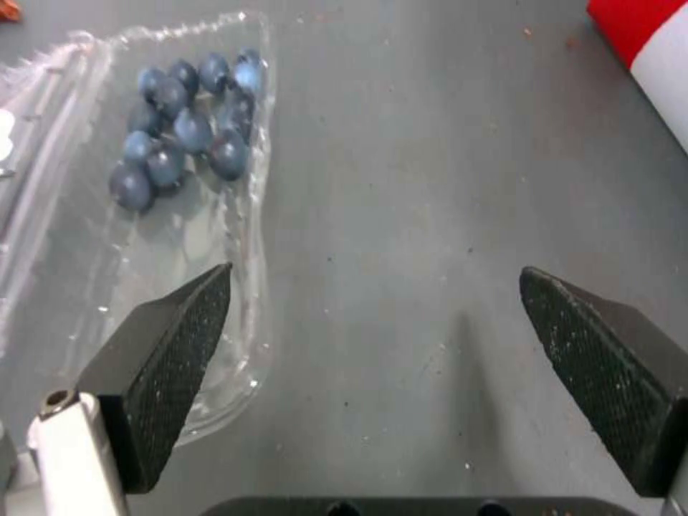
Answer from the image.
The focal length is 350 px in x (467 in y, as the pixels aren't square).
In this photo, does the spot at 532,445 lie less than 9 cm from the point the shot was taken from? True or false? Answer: False.
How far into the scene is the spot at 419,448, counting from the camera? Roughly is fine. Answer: ~12 cm.
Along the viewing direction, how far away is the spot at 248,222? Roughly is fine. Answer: ~18 cm.
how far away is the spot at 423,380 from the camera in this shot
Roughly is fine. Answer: ~13 cm.
